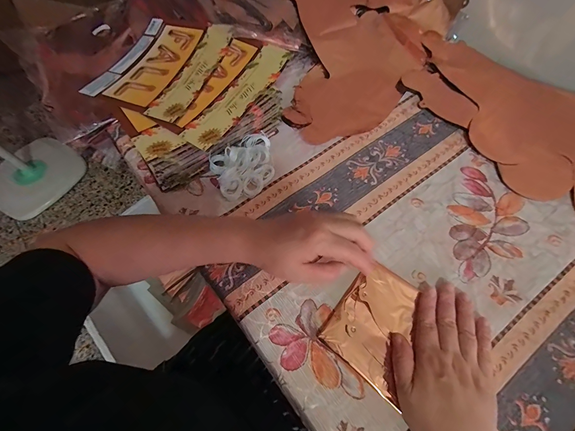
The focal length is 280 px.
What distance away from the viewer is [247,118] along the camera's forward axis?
386 mm

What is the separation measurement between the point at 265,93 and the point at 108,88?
0.728 ft

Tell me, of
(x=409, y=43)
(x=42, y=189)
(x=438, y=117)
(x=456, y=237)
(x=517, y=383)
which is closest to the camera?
(x=517, y=383)

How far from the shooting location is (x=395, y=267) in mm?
348

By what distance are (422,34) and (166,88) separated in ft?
1.479

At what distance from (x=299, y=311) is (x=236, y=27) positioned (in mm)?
420

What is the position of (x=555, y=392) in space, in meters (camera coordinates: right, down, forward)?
(0.271, 0.179, 0.286)

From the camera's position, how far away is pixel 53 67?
47.0 centimetres

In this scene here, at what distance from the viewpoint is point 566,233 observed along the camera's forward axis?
1.167 ft

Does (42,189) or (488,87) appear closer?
(488,87)

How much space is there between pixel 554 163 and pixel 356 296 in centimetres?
33.5

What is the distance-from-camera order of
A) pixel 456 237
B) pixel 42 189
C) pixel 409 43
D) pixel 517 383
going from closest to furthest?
1. pixel 517 383
2. pixel 456 237
3. pixel 409 43
4. pixel 42 189

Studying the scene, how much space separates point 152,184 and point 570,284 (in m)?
0.547

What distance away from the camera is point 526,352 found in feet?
0.995

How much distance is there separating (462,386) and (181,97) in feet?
1.533

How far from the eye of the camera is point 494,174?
39.8 centimetres

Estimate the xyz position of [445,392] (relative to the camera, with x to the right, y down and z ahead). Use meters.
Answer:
(0.146, 0.163, 0.262)

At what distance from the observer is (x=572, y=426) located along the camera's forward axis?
0.898 feet

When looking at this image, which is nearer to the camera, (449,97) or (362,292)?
(362,292)

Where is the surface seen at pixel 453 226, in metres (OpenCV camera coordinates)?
(0.216, 0.015, 0.369)

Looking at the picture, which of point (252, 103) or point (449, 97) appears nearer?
point (252, 103)

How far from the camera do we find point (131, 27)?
1.543 ft

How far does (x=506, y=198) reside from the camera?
382 mm
